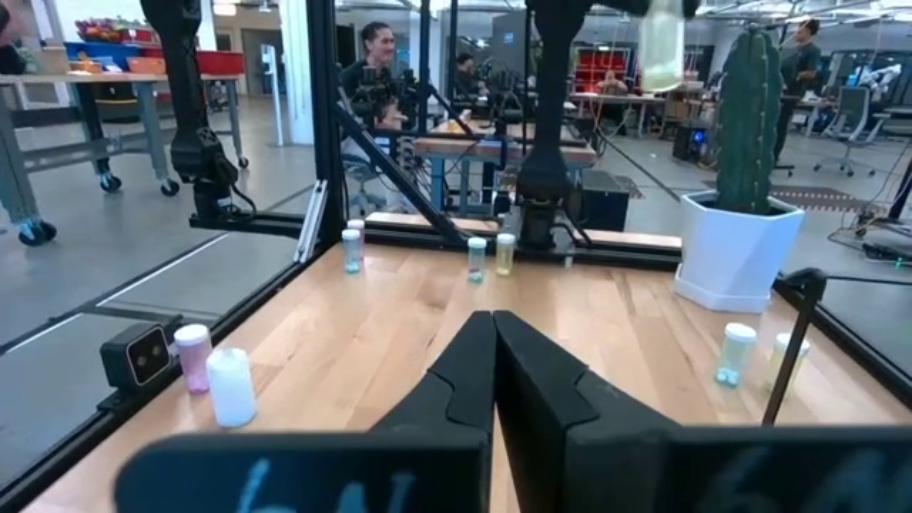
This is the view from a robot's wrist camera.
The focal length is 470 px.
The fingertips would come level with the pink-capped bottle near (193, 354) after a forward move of 263 millimeters.
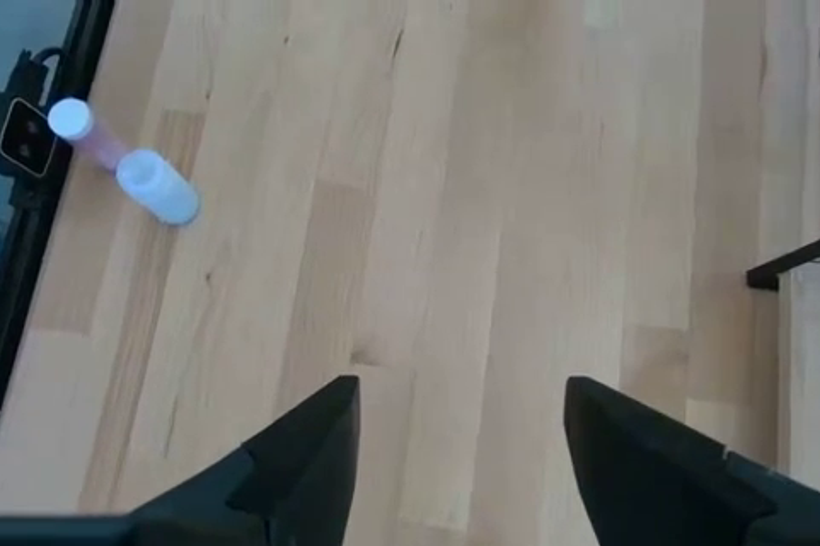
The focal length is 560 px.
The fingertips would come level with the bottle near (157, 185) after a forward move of 264 millimeters.
